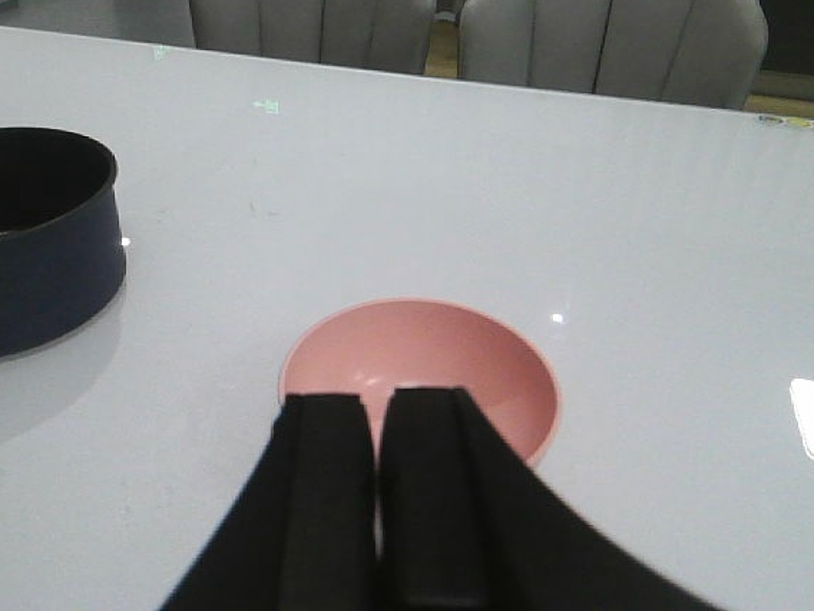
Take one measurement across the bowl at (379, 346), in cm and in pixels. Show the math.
Actual size ≈ 13.3 cm
Opposite edges: (285, 363), (558, 389)
Size in pixels = √((558 − 285)² + (389 − 363)²) = 274 px
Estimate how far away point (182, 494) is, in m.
0.351
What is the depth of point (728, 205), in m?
0.621
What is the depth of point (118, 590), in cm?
30.8
